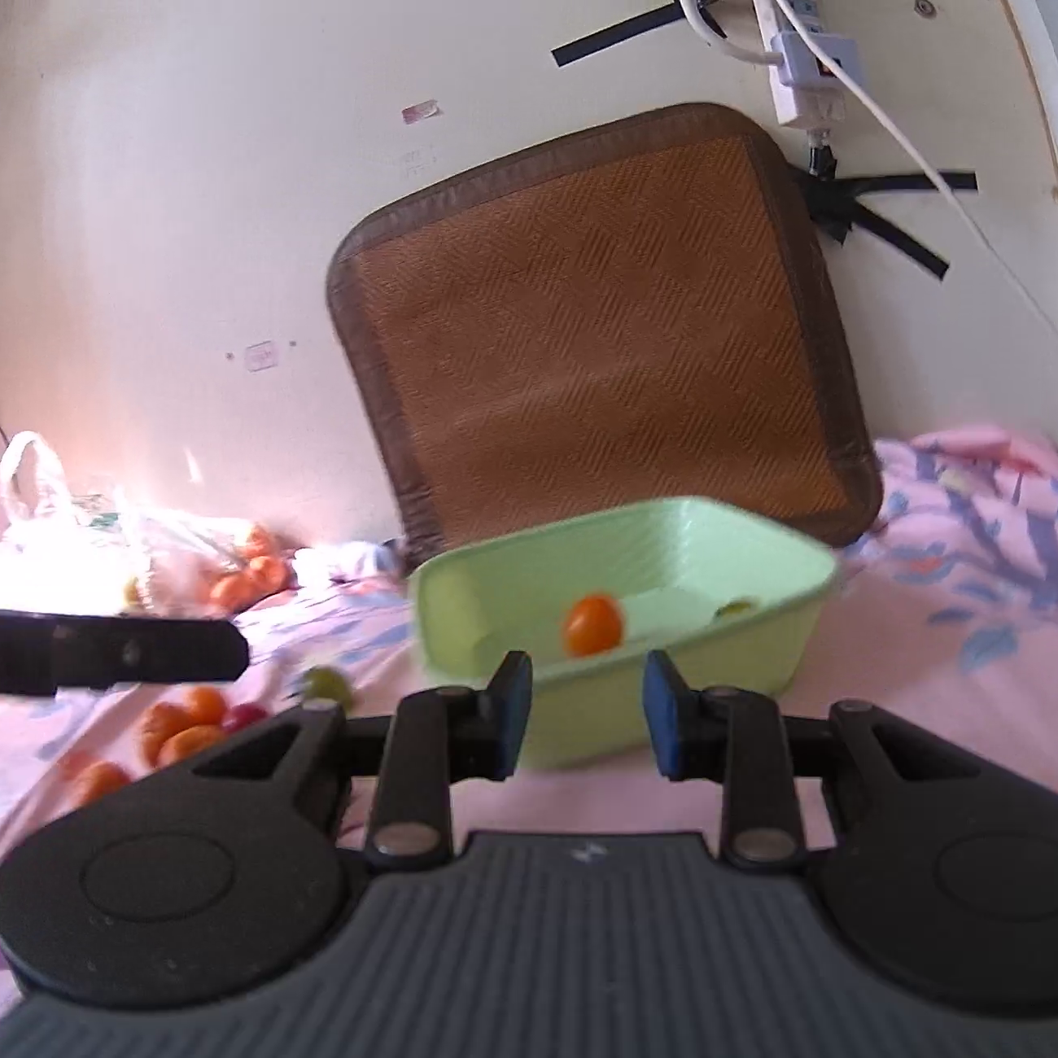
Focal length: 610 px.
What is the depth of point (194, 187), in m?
0.435
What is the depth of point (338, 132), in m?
0.412
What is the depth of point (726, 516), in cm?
31.7
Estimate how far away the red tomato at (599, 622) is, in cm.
28.5
